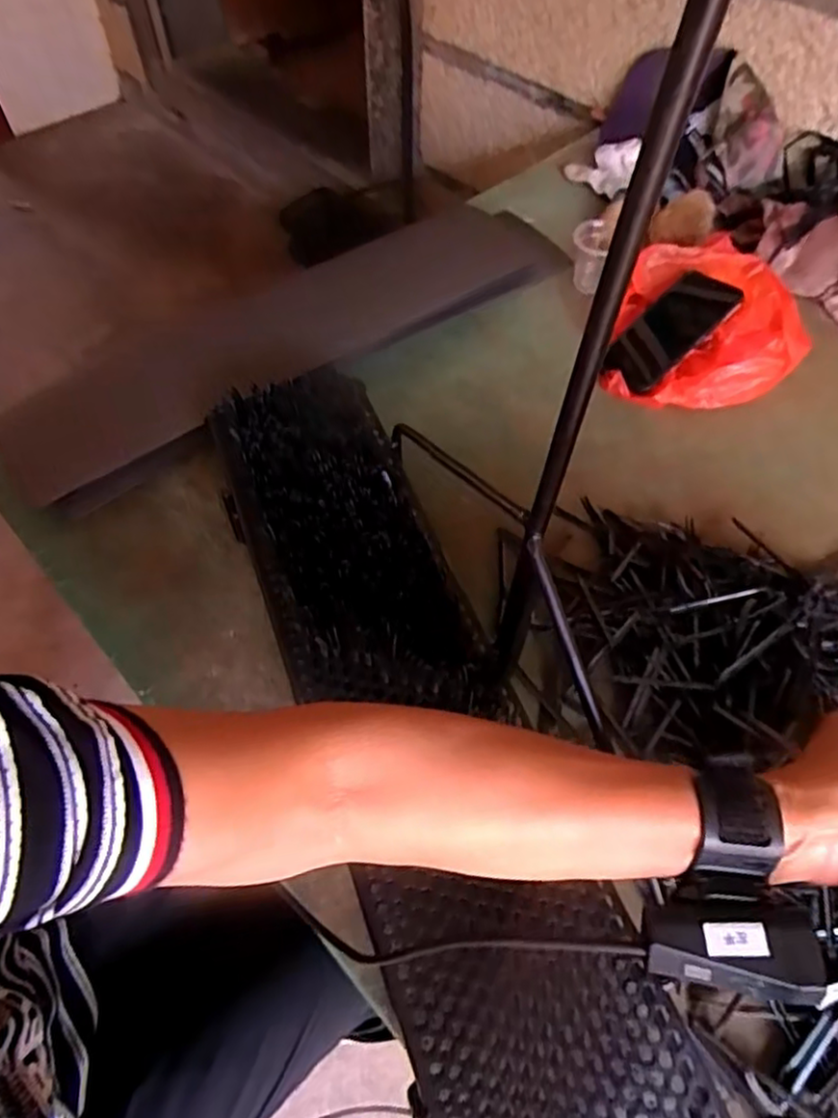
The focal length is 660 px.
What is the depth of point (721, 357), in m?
0.714
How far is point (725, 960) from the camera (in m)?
0.277
